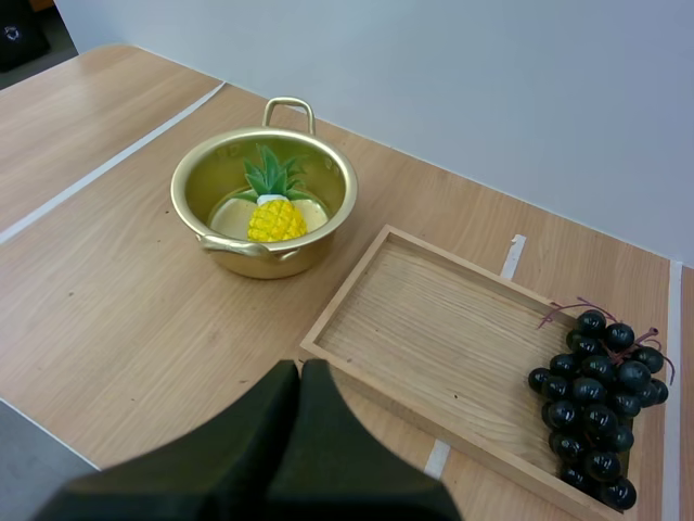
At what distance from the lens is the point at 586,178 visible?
450 millimetres

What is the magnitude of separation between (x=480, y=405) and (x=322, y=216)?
0.233 m

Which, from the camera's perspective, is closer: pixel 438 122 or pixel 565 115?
pixel 565 115

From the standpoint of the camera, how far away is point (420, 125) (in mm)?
505

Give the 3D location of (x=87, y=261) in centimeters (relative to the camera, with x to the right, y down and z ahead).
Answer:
(-25.1, -0.3, 39.9)

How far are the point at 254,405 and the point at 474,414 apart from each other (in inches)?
11.31

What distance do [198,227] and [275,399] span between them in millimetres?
280

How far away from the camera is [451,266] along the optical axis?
1.352 ft

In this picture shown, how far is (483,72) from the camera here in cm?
42.7

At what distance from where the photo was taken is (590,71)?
38.0 centimetres

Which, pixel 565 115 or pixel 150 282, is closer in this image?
pixel 150 282

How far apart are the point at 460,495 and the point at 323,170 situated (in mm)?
311

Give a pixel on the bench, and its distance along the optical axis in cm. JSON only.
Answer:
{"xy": [107, 316], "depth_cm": 36.5}

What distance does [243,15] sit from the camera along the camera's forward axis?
0.518 metres

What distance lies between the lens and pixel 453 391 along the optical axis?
1.122 ft

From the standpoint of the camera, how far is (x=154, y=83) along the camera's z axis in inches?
23.34

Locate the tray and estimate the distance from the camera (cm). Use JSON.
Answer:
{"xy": [434, 325], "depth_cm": 37.9}

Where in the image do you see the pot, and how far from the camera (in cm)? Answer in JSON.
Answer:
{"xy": [278, 261], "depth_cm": 35.0}

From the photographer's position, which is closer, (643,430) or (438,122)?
(643,430)

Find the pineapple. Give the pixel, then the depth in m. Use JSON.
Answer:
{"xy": [275, 217], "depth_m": 0.378}

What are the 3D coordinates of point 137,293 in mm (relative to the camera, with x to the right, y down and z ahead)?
(-194, 27, 382)
